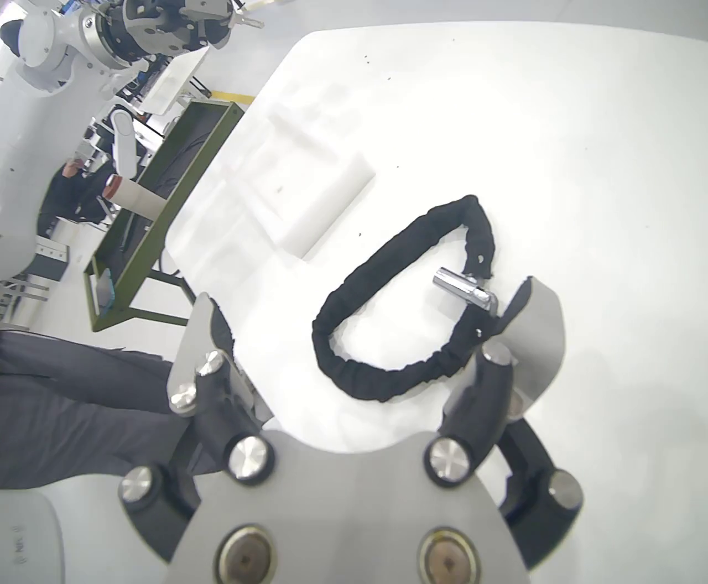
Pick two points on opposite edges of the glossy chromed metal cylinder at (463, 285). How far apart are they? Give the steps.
Physical size ≈ 5.7 cm
Edges: (436, 270), (498, 306)
Apparent size = √((498 - 436)² + (306 - 270)²) = 72 px
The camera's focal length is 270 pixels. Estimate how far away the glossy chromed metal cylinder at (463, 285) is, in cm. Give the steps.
Depth = focal length × physical size / apparent size = 270 × 5.7 / 72 = 21.4 cm
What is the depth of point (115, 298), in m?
0.666
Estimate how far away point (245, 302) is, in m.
0.403
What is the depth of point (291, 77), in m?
0.544
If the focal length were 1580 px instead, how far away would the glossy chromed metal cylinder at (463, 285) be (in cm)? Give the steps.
Depth = focal length × physical size / apparent size = 1580 × 5.7 / 72 = 125.1 cm
